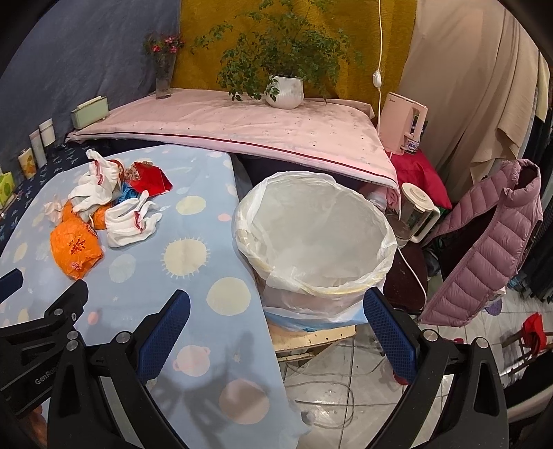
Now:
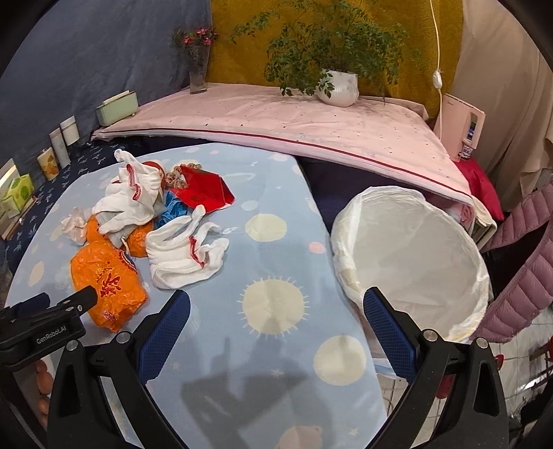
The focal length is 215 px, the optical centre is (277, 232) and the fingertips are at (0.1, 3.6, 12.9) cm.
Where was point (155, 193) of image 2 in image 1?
[114, 182]
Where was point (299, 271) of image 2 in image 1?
[207, 233]
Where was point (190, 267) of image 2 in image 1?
[133, 232]
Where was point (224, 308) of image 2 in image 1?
[151, 258]
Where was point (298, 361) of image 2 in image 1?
[196, 295]
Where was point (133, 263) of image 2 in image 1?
[95, 231]
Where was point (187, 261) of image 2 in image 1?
[132, 229]
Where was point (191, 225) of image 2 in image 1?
[138, 205]
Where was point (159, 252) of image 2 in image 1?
[114, 223]
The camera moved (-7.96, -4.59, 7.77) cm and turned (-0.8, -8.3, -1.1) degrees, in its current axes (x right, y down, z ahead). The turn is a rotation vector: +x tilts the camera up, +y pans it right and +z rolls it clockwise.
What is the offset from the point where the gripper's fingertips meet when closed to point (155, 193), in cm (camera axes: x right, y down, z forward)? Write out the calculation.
Same point in image 1: (114, 182)
Lens distortion: too large to triangulate
Estimated depth ≈ 24.6 cm
Right of the camera ≈ -16.1 cm
Down from the camera ≈ -5.1 cm
From the fingertips = (right, down, depth) − fingertips = (-16.1, -5.1, 24.6) − (0.1, 3.6, 12.9) = (-16.2, -8.7, 11.7) cm
Between the fingers? no
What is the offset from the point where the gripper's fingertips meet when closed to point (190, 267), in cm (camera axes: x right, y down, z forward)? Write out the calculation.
Same point in image 1: (133, 232)
Lens distortion: too large to triangulate
Estimated depth ≈ 21.5 cm
Right of the camera ≈ -9.4 cm
Down from the camera ≈ 3.8 cm
From the fingertips = (right, down, depth) − fingertips = (-9.4, 3.8, 21.5) − (0.1, 3.6, 12.9) = (-9.5, 0.2, 8.6) cm
Between the fingers? no
